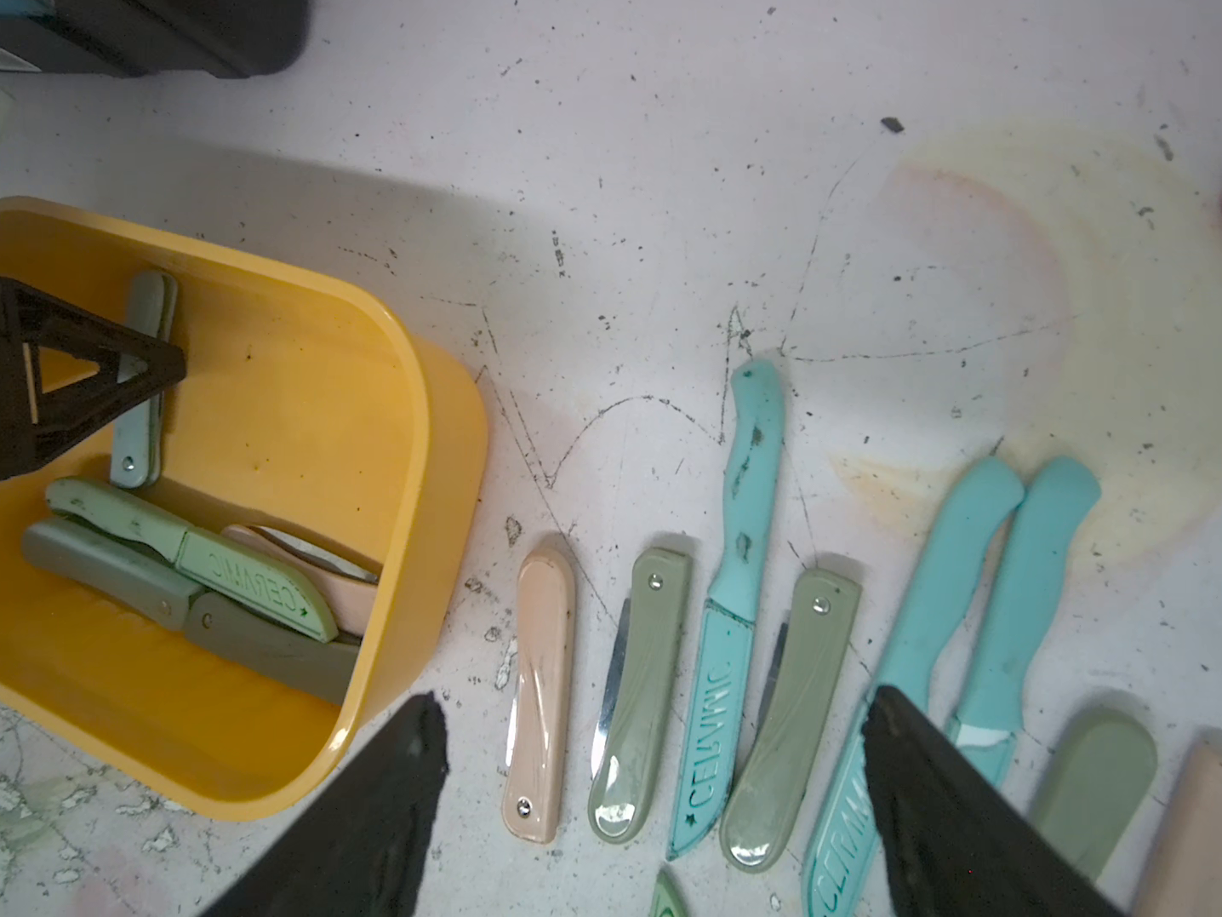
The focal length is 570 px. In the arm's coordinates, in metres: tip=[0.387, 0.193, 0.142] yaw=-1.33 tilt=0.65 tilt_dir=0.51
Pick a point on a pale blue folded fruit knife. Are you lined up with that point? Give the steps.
Pale blue folded fruit knife: pixel (134, 454)
Spot straight below the gripper: (714, 606)
Gap right in the picture ~ -0.266 m
Gap up in the picture ~ 0.054 m
Picture right, in the arm's axes = (cos(yaw), sin(yaw)) = (cos(-1.33), sin(-1.33)) = (0.238, -0.971)
Picture up, in the arm's axes = (-sin(yaw), cos(yaw)) = (0.971, 0.238)
Move = gap right * picture right + gap up * picture up = -0.266 * (0.238, -0.971) + 0.054 * (0.971, 0.238) = (-0.011, 0.271) m
New position = tip + move = (0.387, 0.193) + (-0.011, 0.271) = (0.376, 0.464) m
Length of the move = sqrt((-0.011)**2 + 0.271**2) = 0.271 m
Lined up (within 0.02 m)? 0.271 >= 0.02, so no
